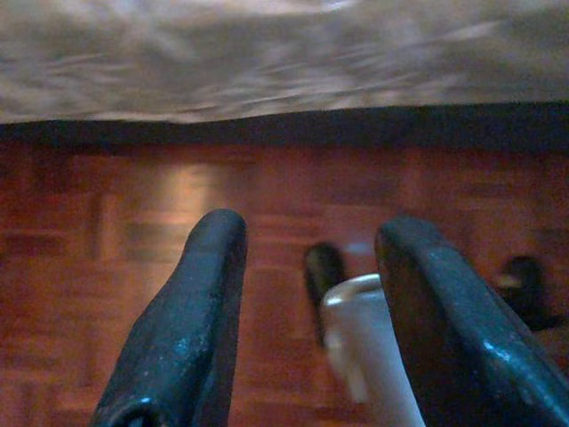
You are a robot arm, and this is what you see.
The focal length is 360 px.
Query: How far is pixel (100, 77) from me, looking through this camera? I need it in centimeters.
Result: 34.4 cm
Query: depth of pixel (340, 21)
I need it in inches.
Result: 10.8 in
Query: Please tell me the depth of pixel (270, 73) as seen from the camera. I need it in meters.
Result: 0.340 m
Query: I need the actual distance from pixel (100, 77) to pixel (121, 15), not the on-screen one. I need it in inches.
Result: 3.3 in
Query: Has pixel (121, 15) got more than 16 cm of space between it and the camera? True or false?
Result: true
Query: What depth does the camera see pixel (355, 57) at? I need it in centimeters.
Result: 31.0 cm
